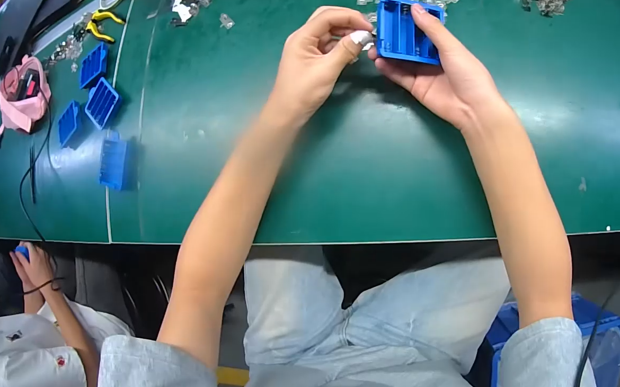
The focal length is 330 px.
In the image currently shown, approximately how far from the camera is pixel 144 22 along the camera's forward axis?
1.453 feet

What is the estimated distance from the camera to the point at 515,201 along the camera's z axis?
0.863 feet

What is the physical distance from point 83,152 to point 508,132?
628mm

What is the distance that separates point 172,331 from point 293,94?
0.857 feet

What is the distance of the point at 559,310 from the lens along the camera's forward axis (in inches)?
9.74

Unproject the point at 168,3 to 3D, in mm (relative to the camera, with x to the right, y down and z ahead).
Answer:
(-248, -310, 433)

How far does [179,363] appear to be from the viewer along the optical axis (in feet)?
0.775

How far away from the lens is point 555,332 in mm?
231

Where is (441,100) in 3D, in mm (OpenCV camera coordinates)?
(126, -94, 293)

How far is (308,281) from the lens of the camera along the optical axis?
0.499 metres

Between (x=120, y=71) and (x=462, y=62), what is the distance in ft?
1.665

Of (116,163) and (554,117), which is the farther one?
(116,163)

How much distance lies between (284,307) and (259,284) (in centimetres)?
5.2

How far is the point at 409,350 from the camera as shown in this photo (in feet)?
1.398

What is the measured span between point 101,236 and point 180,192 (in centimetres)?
18.5

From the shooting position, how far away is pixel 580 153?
30.0 cm

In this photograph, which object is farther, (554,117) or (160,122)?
(160,122)

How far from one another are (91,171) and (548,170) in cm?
67.4

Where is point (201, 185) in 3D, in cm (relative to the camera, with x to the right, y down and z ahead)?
(-14.4, -1.2, 41.4)

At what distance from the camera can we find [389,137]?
362mm
